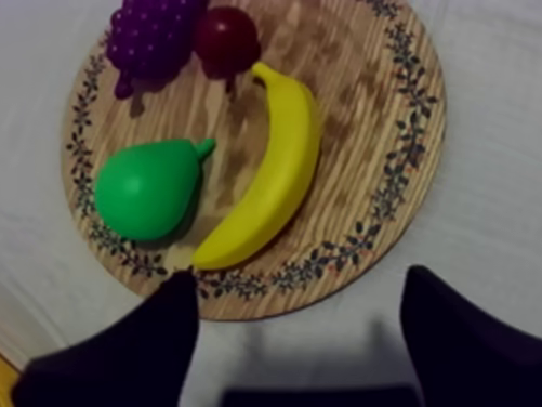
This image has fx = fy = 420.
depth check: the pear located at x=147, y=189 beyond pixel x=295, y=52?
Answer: no
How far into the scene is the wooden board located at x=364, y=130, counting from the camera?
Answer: Depth: 30.1 cm.
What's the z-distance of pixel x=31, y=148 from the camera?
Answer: I'd estimate 39.4 cm.
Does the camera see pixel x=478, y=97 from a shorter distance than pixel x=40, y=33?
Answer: yes
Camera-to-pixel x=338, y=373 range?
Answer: Pixel x=338, y=373 sits about 27.6 cm away.
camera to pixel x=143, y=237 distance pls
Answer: I'd estimate 29.5 cm.
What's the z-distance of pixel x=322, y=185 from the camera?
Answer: I'd say 30.4 cm.
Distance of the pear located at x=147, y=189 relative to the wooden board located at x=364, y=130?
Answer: They're about 16.2 cm apart.
